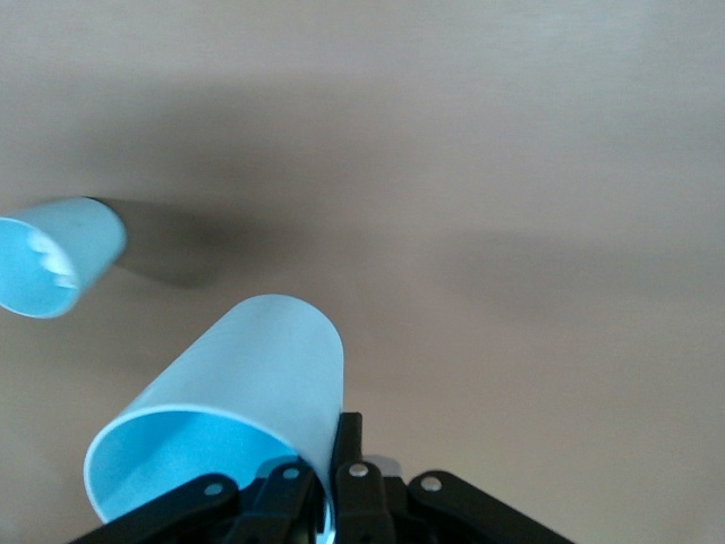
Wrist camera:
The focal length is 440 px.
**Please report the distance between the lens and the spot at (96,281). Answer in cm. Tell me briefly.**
Depth: 40.2 centimeters.

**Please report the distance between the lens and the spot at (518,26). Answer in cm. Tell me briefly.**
Depth: 28.9 centimeters.

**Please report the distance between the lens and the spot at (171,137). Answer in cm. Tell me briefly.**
Depth: 33.8 centimeters.

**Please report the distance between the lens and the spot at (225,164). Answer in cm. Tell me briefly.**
Depth: 34.5 centimeters.

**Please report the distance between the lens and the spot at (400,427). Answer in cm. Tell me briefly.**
Depth: 45.5 centimeters.

